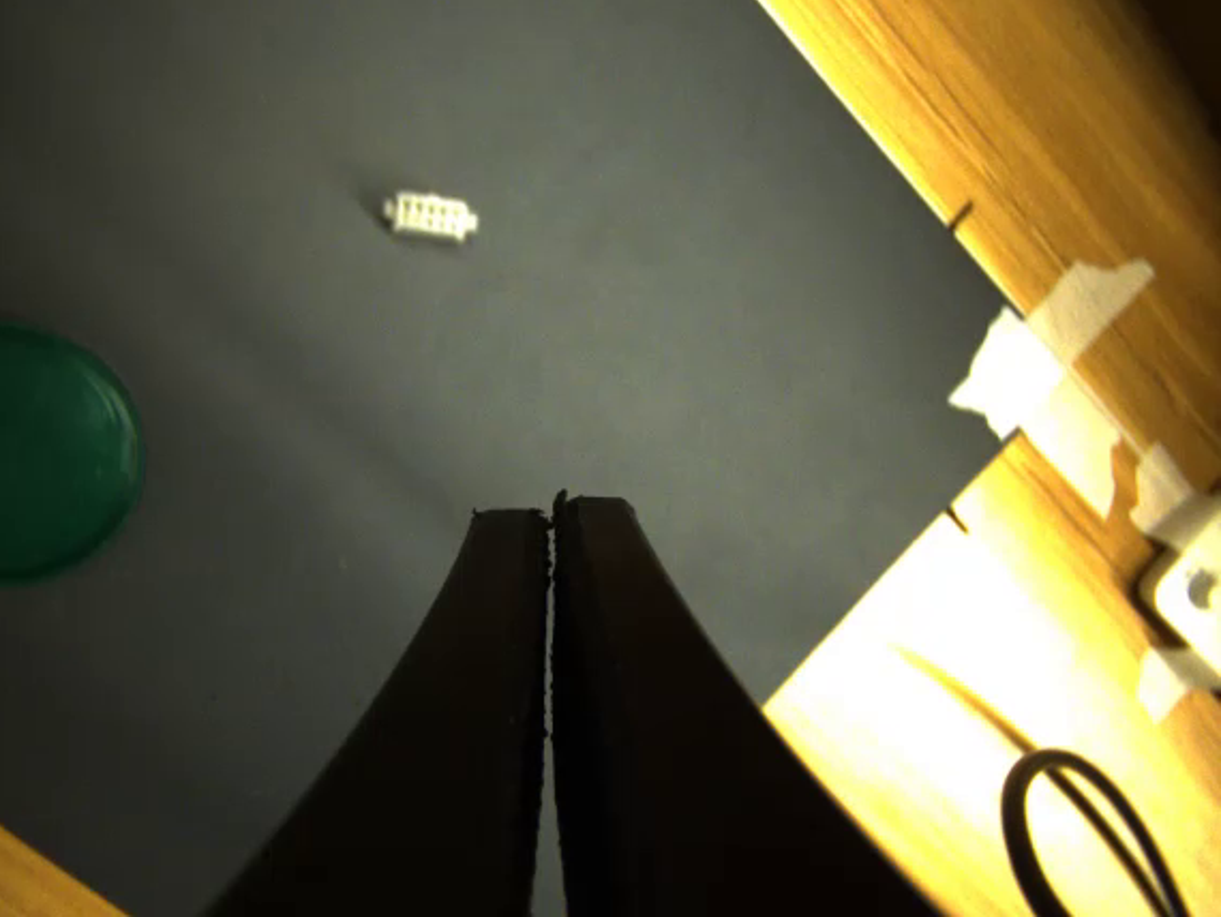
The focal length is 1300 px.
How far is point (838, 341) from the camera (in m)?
0.411
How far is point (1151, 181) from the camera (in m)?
0.422
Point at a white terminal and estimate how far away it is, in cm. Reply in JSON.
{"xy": [414, 211], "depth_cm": 37.3}
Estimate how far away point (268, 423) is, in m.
0.382
